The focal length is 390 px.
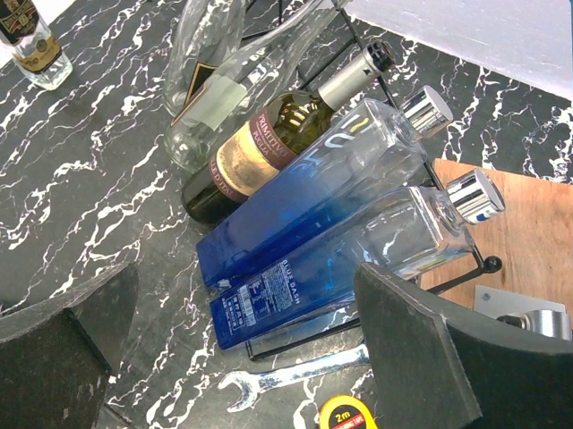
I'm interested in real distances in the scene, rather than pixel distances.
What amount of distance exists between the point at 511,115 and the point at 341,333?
16.42 inches

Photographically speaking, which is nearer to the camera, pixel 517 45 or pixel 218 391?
pixel 218 391

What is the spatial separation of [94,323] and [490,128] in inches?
24.69

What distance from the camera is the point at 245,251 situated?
1.327 ft

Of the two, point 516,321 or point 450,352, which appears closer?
point 450,352

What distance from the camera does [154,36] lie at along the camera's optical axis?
2.194 ft

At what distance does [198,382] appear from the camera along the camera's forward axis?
1.463 ft

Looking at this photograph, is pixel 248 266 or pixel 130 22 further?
pixel 130 22

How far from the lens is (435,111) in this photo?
29.4cm

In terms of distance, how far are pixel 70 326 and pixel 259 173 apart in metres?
0.341

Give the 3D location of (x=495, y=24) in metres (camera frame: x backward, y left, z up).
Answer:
(-0.594, -0.303, 0.277)

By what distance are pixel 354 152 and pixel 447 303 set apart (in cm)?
22.9

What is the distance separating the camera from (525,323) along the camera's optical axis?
0.418 metres

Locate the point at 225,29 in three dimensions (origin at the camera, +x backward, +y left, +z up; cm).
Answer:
(-46.3, 7.4, 22.3)

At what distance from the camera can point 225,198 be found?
453mm

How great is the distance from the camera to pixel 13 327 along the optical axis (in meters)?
0.077

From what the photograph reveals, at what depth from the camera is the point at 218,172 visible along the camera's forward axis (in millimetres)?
440

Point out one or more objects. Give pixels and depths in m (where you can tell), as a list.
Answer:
- brown-label bottle (264, 151): 0.403 m
- yellow tape measure (346, 413)
